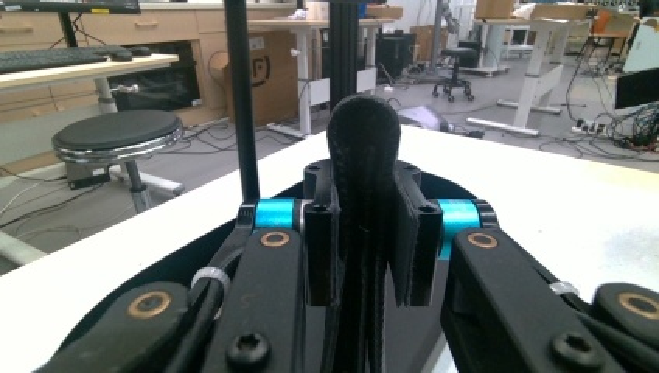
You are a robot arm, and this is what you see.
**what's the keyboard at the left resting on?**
the keyboard is on top of a light-coloured desk.

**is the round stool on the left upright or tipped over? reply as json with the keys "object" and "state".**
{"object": "round stool", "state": "upright"}

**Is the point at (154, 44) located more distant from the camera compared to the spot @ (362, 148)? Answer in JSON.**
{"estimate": true}

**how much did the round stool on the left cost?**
i can't tell what the stool cost from a photo.

